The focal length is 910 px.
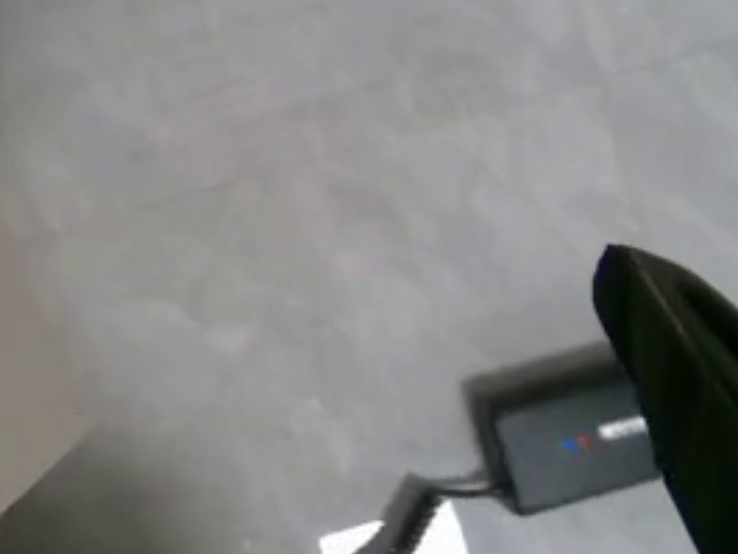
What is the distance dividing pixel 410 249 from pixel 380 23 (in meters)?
0.196

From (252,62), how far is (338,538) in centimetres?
40.5

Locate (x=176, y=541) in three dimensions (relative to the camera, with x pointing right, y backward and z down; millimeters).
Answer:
(-158, -736, 219)

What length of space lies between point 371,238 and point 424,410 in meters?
0.149

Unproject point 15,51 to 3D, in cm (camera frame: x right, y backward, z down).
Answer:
(-29.7, -73.6, -19.1)

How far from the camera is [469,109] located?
0.809m

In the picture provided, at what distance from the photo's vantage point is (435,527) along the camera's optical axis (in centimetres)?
76.7

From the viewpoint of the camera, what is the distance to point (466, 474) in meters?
0.773

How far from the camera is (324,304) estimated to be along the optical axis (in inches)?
30.30

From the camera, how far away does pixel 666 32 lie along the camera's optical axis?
0.858 meters

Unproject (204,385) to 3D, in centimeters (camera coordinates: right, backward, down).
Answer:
(-13.6, -74.5, 9.0)

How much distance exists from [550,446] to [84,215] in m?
0.417

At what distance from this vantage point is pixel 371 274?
77.9 cm

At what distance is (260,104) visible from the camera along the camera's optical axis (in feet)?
2.537

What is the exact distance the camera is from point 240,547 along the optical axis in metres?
0.746

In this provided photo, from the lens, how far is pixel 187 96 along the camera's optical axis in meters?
0.762

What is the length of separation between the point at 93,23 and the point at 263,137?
0.572 feet

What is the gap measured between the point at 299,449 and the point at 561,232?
0.938 ft
